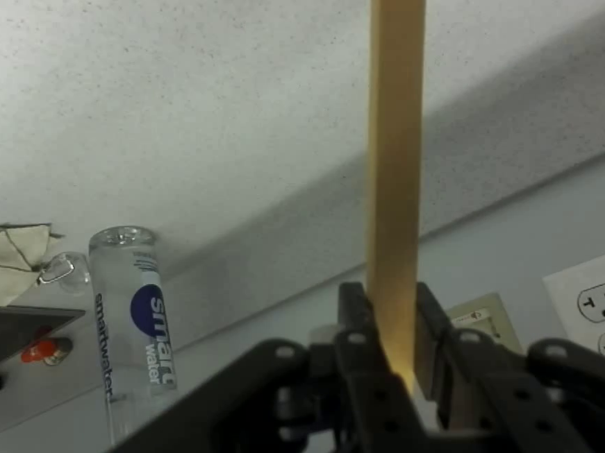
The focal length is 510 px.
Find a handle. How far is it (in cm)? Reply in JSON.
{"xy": [396, 139], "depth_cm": 13.9}
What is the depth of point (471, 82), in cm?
48.1
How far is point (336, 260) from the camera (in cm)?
59.9
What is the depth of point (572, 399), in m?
0.114
